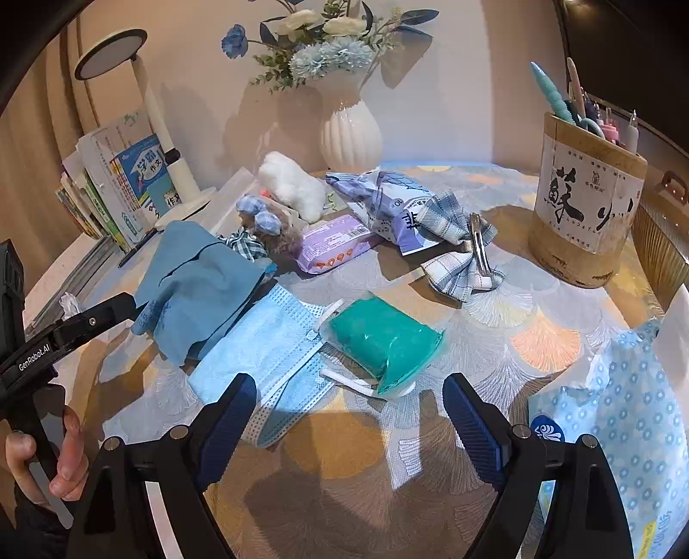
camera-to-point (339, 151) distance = 31.9 cm
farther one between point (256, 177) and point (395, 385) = Point (256, 177)
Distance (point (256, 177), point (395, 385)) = 24.8 cm
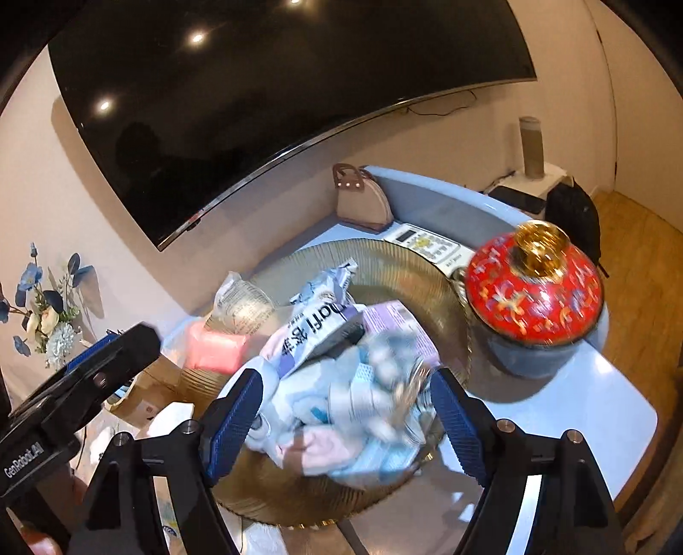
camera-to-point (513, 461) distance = 5.1 cm
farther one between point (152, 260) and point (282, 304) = Point (152, 260)
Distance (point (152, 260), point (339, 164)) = 37.6 cm
